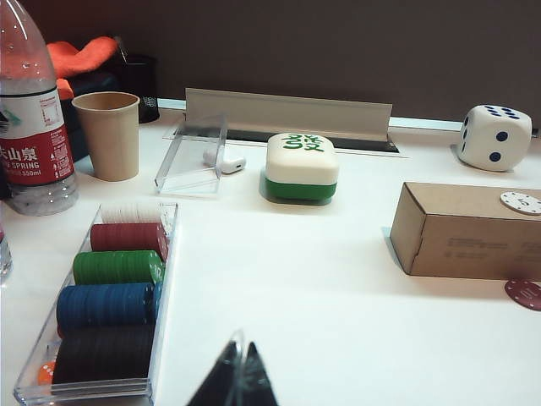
Of point x=158, y=166 and point x=14, y=249, which is a longer way from the camera?
Options: point x=14, y=249 | point x=158, y=166
Answer: point x=158, y=166
Give the depth of point x=524, y=158 relative to the camera.
Options: 141.0cm | 64.3cm
Answer: 64.3cm
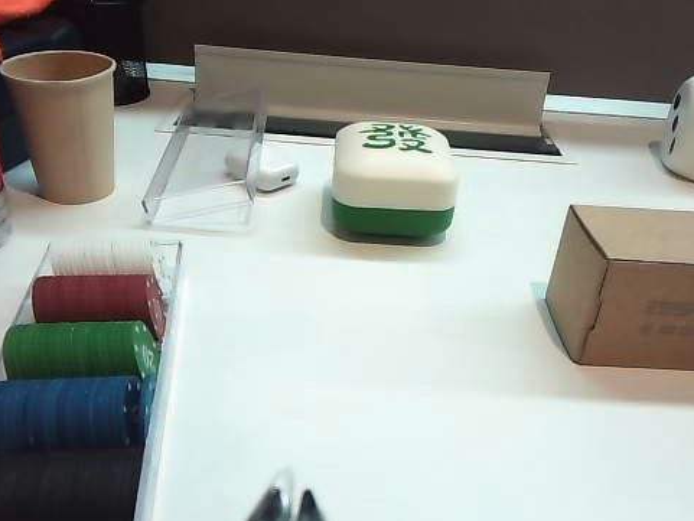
Of point x=16, y=159 and point x=207, y=375, which is a longer way from the camera?
Options: point x=16, y=159 | point x=207, y=375
Answer: point x=16, y=159
Give the depth of point x=407, y=185 relative to the camera.
Options: 22.6cm | 43.4cm | 83.0cm | 11.8cm
Answer: 43.4cm
